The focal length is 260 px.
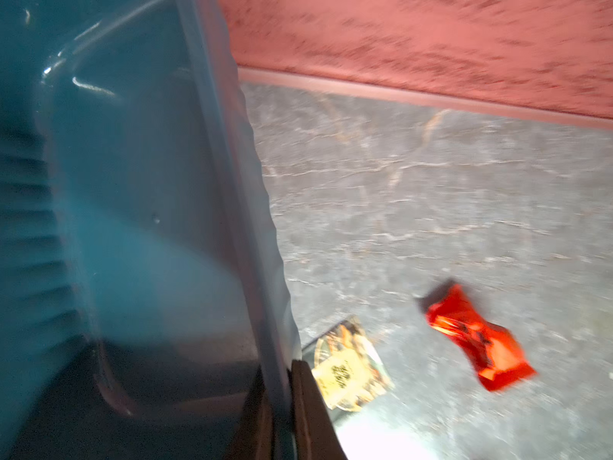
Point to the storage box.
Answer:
(141,207)

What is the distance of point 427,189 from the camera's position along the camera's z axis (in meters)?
0.310

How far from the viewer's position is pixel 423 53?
0.909 ft

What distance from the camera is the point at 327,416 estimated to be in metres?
0.069

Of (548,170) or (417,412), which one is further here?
(548,170)

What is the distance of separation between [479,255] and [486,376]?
119 millimetres

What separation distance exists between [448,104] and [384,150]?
0.325 ft

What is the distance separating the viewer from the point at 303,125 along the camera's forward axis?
288 mm

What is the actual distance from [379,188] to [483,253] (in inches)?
5.52

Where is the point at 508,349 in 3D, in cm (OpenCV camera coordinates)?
(19.0, 10.6, 26.5)

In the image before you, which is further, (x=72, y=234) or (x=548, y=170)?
(x=548, y=170)

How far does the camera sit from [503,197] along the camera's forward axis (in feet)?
1.072

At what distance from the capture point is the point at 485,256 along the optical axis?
12.49 inches

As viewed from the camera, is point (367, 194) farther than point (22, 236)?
Yes

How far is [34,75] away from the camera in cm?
12.9

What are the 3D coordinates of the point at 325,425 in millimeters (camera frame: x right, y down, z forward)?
(5, 46, 66)

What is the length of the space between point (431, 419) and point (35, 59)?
42.7cm

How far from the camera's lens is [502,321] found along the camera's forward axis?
0.315 m
